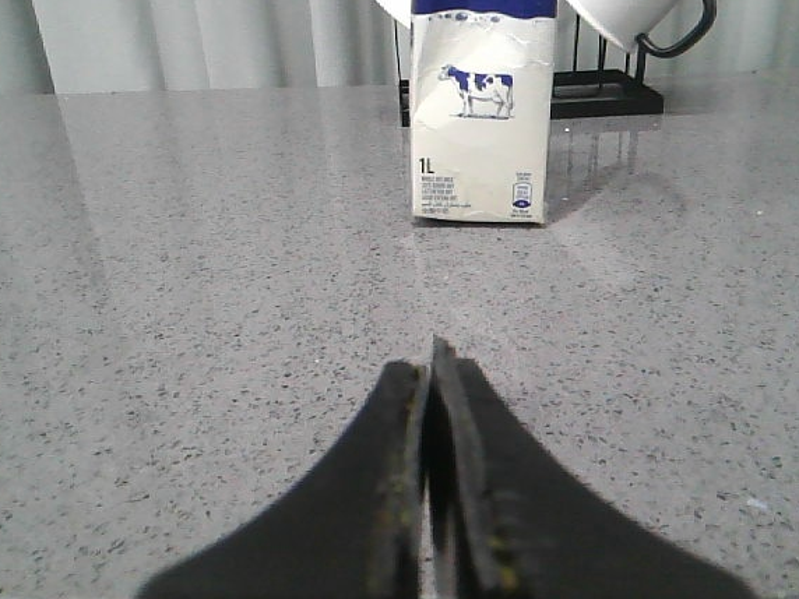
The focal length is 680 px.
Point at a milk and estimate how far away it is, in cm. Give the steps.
Pixel: (484, 20)
Edges: (411, 79), (550, 83)
Size in pixels = √((550 - 411)² + (83 - 79)²) = 139 px
Physical size ≈ 7.1 cm
Distance = focal length · physical size / size in pixels = 680 · 7.1 / 139 = 34.7 cm
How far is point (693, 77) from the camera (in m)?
0.72
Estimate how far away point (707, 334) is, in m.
0.28
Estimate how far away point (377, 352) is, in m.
0.28
